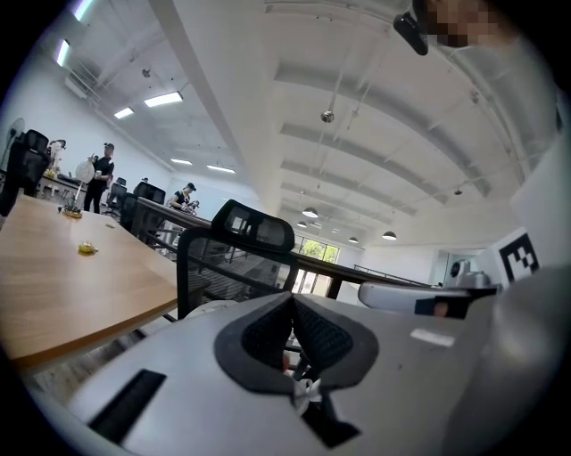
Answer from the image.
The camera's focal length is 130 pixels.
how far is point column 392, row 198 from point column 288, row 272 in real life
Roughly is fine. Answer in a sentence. Point column 392, row 198 lies at a distance from point column 288, row 272 of about 18 feet.
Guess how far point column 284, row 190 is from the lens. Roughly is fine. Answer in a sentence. The photo places point column 284, row 190 at a depth of 18 feet.
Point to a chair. column 255, row 227
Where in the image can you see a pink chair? I can't find the pink chair in this picture.
